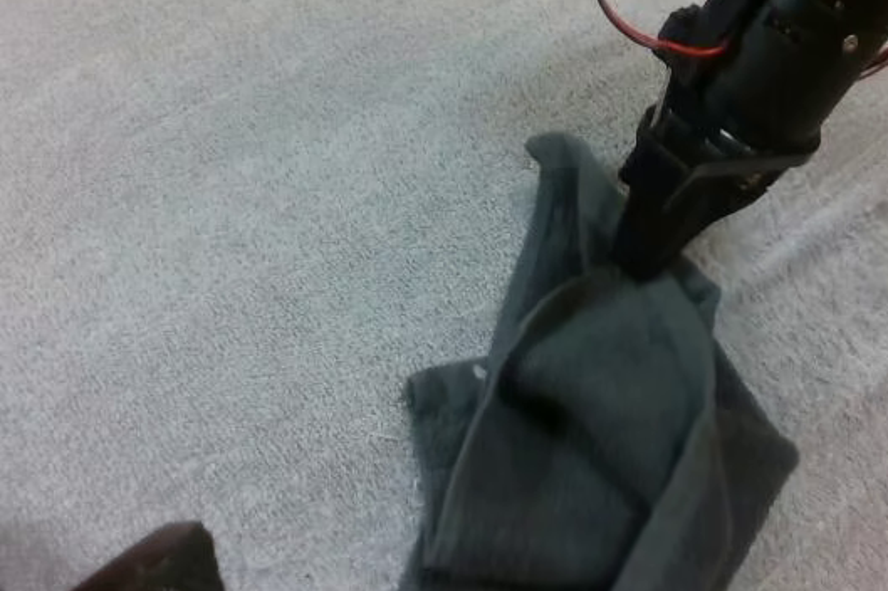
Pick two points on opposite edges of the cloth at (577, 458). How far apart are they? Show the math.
Physical size ≈ 15.2 cm
Edges: (413, 378), (750, 544)
Size in pixels = √((750 - 413)² + (544 - 378)²) = 376 px
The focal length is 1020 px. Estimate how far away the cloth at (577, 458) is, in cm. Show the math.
Depth = focal length × physical size / size in pixels = 1020 × 15.2 / 376 = 41.2 cm
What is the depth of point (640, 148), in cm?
38.9
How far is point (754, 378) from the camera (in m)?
0.45
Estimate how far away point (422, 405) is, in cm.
42.2
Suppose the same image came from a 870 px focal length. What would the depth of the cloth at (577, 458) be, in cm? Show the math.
Depth = focal length × physical size / size in pixels = 870 × 15.2 / 376 = 35.2 cm
